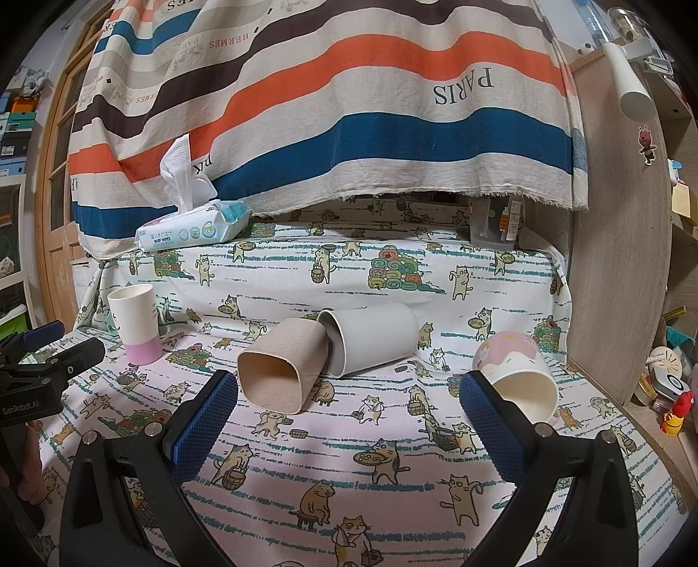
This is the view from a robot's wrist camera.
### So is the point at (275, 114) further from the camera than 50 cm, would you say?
No

